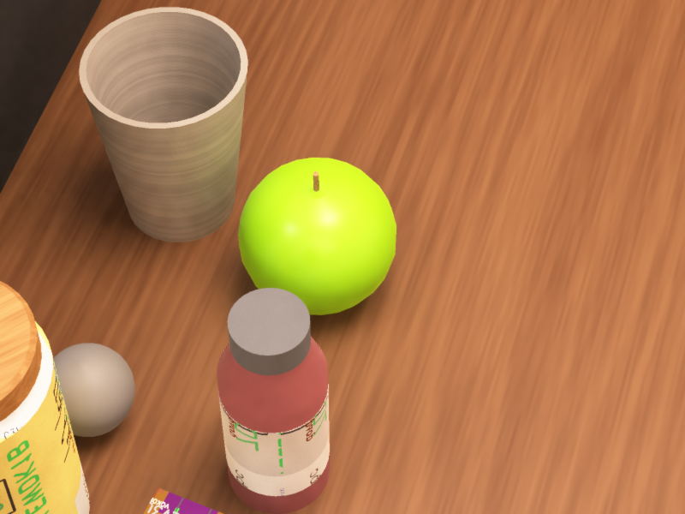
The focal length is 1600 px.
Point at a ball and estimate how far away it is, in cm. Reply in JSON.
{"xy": [94, 387], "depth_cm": 64.8}
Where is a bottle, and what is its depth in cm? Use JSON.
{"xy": [274, 403], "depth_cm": 59.1}
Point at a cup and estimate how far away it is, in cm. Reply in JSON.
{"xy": [164, 86], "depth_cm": 73.2}
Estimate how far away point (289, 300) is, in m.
0.59
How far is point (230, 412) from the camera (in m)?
0.60
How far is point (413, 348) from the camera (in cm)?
70.2
